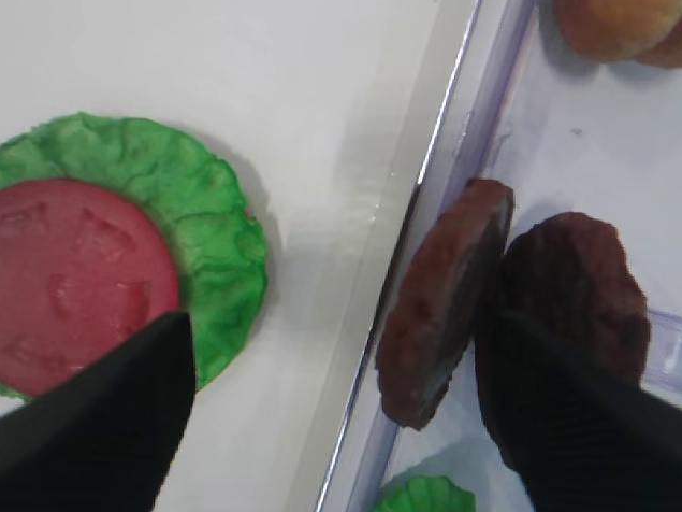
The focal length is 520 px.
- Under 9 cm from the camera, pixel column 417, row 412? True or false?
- False
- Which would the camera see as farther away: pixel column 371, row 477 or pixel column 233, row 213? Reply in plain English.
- That would be pixel column 371, row 477.
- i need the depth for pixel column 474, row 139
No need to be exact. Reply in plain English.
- I'd estimate 22 cm.
